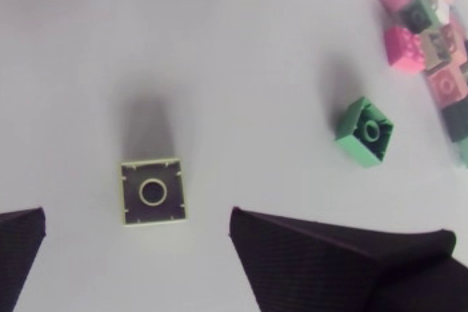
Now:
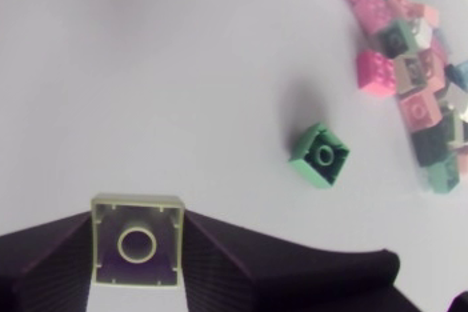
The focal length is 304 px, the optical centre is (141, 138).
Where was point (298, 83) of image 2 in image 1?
[332, 61]
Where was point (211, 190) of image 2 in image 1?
[261, 175]
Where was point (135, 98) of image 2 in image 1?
[170, 80]
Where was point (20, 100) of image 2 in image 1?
[40, 89]
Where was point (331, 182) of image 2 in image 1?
[380, 157]
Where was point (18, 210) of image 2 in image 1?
hidden
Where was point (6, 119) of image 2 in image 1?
[24, 111]
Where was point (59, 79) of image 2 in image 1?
[83, 64]
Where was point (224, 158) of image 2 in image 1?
[271, 140]
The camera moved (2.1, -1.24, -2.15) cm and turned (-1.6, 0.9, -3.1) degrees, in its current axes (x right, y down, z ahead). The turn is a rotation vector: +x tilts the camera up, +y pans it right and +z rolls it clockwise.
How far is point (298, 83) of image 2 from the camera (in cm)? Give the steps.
Match in image 1: (332, 61)
Lens distortion: too large to triangulate
Estimated depth ≈ 20.6 cm
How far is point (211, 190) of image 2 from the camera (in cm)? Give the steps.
Match in image 1: (261, 175)
Lens distortion: too large to triangulate
Estimated depth ≈ 19.0 cm
